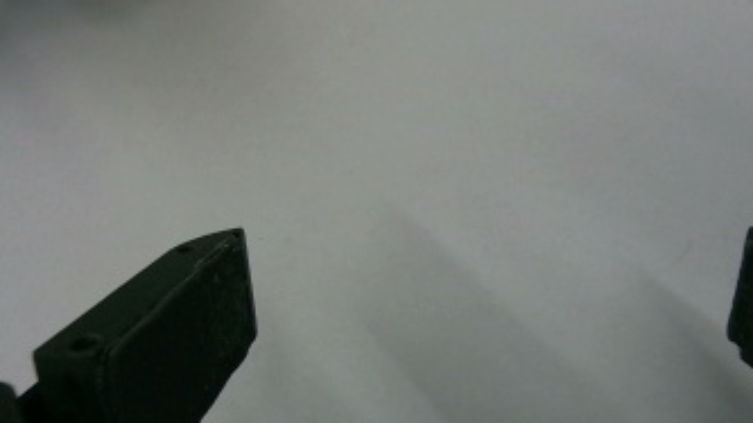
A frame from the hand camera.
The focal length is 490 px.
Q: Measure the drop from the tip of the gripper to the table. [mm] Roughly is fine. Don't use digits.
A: Eighteen millimetres.
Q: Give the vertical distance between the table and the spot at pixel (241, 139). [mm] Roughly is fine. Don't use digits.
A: Zero millimetres.
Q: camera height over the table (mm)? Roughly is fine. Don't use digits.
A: One hundred twenty millimetres.
